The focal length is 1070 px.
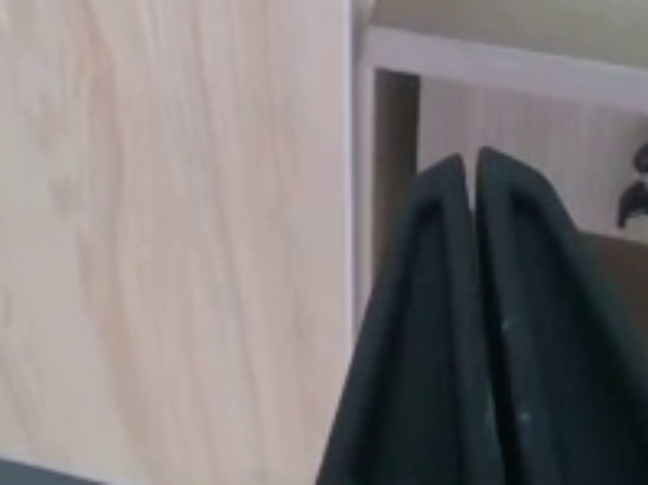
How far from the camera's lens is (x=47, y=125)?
0.615 m

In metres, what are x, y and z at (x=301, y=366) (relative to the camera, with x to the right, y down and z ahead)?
(-0.016, 0.084, 0.728)

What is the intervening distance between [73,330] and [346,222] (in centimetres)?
24.4

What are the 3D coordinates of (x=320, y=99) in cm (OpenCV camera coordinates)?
(-0.2, -7.4, 55.7)

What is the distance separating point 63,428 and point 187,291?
0.232 m

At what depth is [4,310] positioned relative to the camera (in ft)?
2.488

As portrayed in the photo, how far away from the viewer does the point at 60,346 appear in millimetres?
775

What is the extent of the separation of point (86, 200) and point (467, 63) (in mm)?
261

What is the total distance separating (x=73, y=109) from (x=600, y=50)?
287 millimetres

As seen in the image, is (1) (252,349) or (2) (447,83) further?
(1) (252,349)

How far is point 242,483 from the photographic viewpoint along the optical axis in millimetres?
859

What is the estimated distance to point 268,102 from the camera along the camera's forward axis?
567 mm

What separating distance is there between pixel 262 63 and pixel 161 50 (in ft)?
0.175

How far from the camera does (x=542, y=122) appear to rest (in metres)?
0.543

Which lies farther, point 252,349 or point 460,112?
point 252,349

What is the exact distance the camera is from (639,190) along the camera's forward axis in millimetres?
547

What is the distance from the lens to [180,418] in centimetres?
80.9

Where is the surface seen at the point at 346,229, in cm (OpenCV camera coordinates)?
(1.3, -0.7, 62.2)

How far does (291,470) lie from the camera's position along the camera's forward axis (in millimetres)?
831
